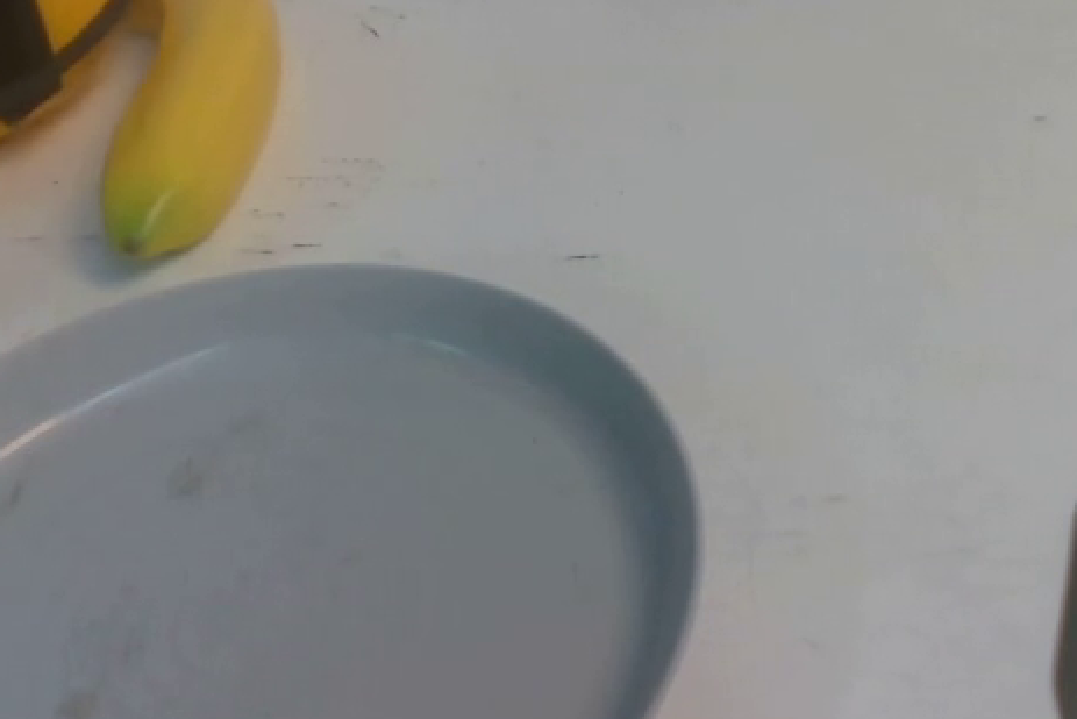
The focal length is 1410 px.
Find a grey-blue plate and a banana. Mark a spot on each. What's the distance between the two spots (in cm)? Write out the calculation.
Grey-blue plate: pixel (301, 564), depth ≈ 28.2 cm
Banana: pixel (191, 133), depth ≈ 36.3 cm
Offset across the image ≈ 10.8 cm
Depth offset = 36.3 - 28.2 = 8.1 cm
Distance = √(offset across the image² + depth offset²) = √(10.8² + 8.1²) = 13.5 cm
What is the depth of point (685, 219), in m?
0.36
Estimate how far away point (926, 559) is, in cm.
27.2
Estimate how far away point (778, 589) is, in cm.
26.9
